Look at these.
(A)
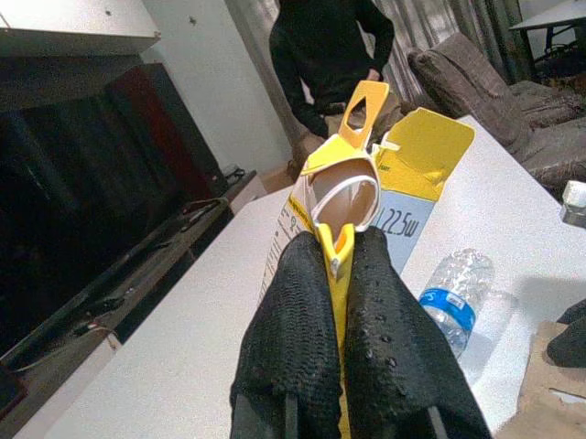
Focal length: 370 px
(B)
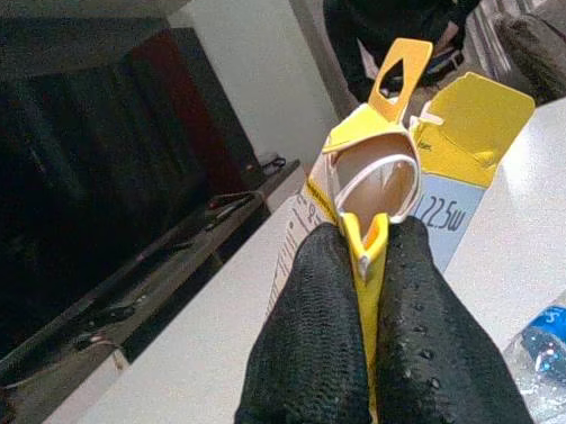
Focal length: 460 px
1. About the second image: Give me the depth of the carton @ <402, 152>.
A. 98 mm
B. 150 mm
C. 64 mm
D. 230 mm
A. 98 mm
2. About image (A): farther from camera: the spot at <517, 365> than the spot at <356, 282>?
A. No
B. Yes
B. Yes
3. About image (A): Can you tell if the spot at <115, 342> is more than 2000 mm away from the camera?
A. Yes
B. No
B. No
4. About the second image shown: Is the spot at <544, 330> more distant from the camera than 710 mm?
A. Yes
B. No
B. No
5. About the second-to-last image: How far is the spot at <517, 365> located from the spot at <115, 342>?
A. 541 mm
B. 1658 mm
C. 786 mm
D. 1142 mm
D. 1142 mm
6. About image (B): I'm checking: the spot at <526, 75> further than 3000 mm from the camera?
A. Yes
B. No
B. No
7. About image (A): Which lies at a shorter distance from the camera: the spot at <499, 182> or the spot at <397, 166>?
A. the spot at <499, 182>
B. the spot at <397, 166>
B. the spot at <397, 166>
